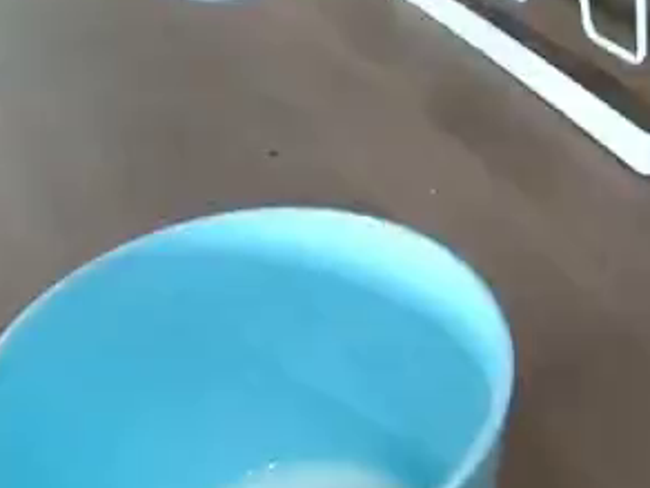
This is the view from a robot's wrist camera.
What's the distance from my viewpoint to the blue ceramic cup at [254, 475] (cm)?
=> 17.9cm
Let me check the distance from the blue ceramic cup at [254, 475] to the surface at [379, 270]. I need it in cm.
=> 5.7cm
the surface at [223, 431] or the surface at [23, 297] nearer to camera
=> the surface at [223, 431]
Compute the norm of the vector from the surface at [613, 25] to the surface at [350, 105]. I need it in cm.
=> 12.7cm
